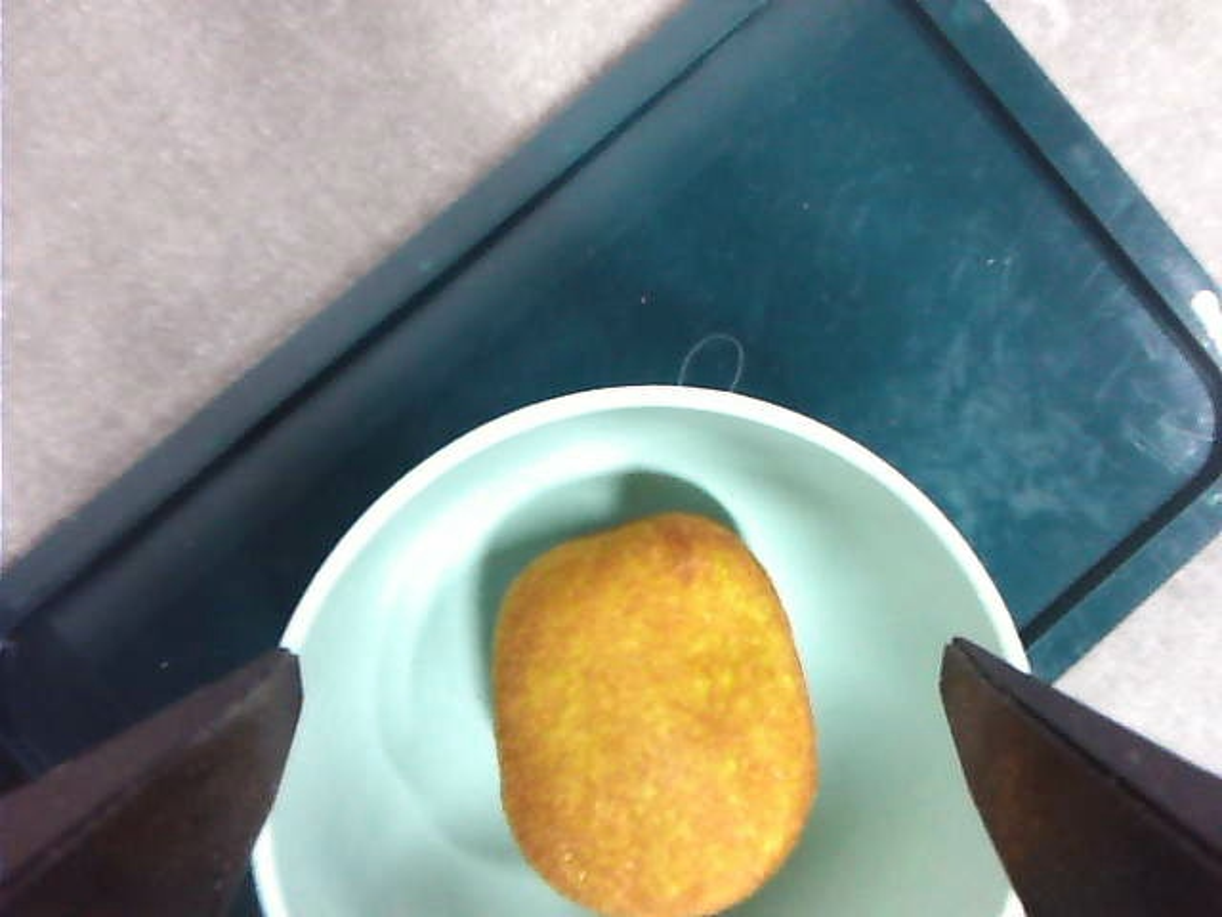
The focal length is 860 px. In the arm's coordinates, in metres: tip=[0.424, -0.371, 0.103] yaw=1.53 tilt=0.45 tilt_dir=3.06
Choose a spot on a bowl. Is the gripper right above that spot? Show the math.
Bowl: pixel (382, 631)
Spot straight below the gripper: (629, 646)
Error right in the picture ≈ -0.047 m
Error up in the picture ≈ 0.001 m
Picture right, in the arm's axes = (cos(yaw), sin(yaw)) = (cos(1.53), sin(1.53)) = (0.041, 0.999)
Picture up, in the arm's axes = (-sin(yaw), cos(yaw)) = (-0.999, 0.041)
Move = error right × picture right + error up × picture up = -0.047 × (0.041, 0.999) + 0.001 × (-0.999, 0.041) = (-0.003, -0.047) m
Goal = tip + move = (0.424, -0.371) + (-0.003, -0.047) = (0.421, -0.418) m
Distance to move = √((-0.003)² + (-0.047)²) = 0.047 m
Lined up (within 0.02 m)? 0.047 ≥ 0.02, so no
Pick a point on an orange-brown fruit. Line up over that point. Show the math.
Orange-brown fruit: pixel (655, 707)
Spot straight below the gripper: (629, 646)
Error right in the picture ≈ 0.003 m
Error up in the picture ≈ -0.010 m
Picture right, in the arm's axes = (cos(yaw), sin(yaw)) = (cos(1.53), sin(1.53)) = (0.041, 0.999)
Picture up, in the arm's axes = (-sin(yaw), cos(yaw)) = (-0.999, 0.041)
Move = error right × picture right + error up × picture up = 0.003 × (0.041, 0.999) + (-0.010) × (-0.999, 0.041) = (0.010, 0.003) m
Goal = tip + move = (0.424, -0.371) + (0.010, 0.003) = (0.434, -0.368) m
Distance to move = √(0.010² + 0.003²) = 0.010 m
Lined up already (within 0.02 m)? 0.010 < 0.02, so yes
